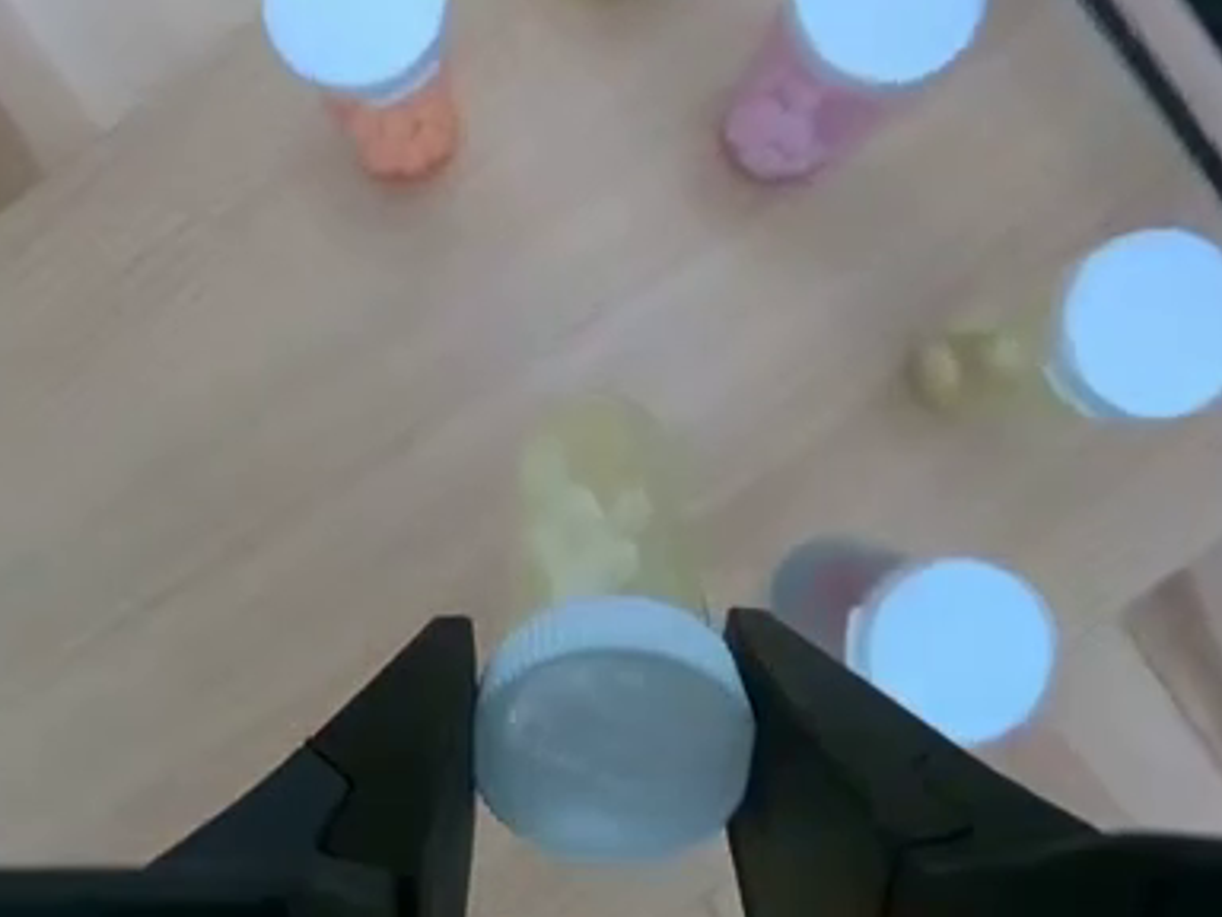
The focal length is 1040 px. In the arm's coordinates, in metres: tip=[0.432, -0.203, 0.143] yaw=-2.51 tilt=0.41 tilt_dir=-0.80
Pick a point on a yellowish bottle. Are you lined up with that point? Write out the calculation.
Yellowish bottle: at (609, 717)
Where the gripper would land: (585, 659)
Gap right in the image: about 0.001 m
Gap up in the image: about -0.002 m
Image right, in the arm's axes = (cos(yaw), sin(yaw)) = (cos(-2.51), sin(-2.51)) = (-0.807, -0.590)
Image up, in the arm's axes = (-sin(yaw), cos(yaw)) = (0.590, -0.807)
Move = gap right * image right + gap up * image up = 0.001 * (-0.807, -0.590) + (-0.002) * (0.590, -0.807) = (-0.002, 0.001) m
New position = tip + move = (0.432, -0.203) + (-0.002, 0.001) = (0.430, -0.202) m
Length of the move = sqrt((-0.002)^2 + 0.001^2) = 0.002 m
Lined up (within 0.02 m)? 0.002 < 0.02, so yes
